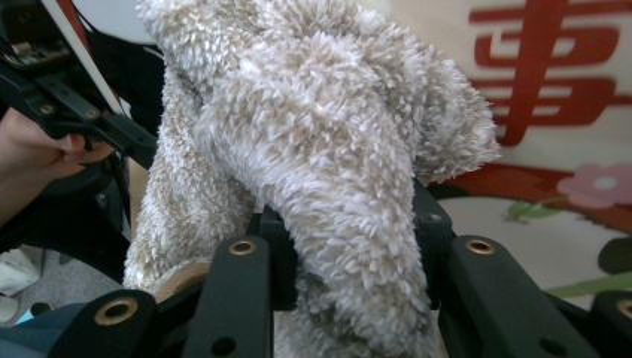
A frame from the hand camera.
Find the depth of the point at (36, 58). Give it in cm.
19.7 cm
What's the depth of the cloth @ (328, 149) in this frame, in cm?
7.7 cm
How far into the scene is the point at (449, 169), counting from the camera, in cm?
9.3 cm
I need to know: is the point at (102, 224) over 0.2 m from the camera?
yes
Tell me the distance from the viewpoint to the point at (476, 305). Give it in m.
0.058 m
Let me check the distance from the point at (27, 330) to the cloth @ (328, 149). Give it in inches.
17.9 in
